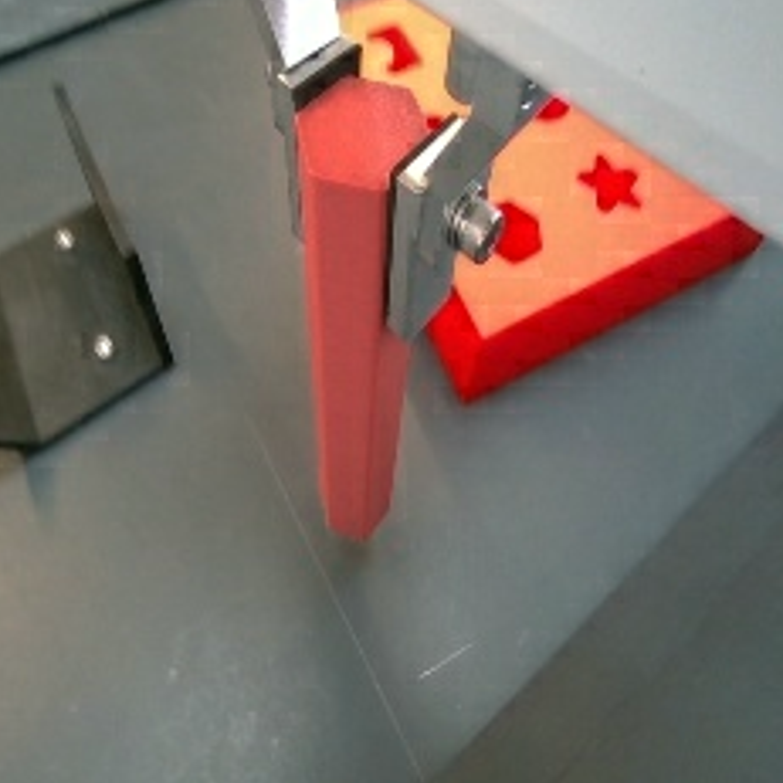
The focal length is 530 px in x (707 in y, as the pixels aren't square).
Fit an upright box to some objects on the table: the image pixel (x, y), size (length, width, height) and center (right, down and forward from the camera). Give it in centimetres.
1. red shape sorting board: [350, 140], [4.1, 3.1, 17.9], [-1.4, 0.0, 20.0] cm

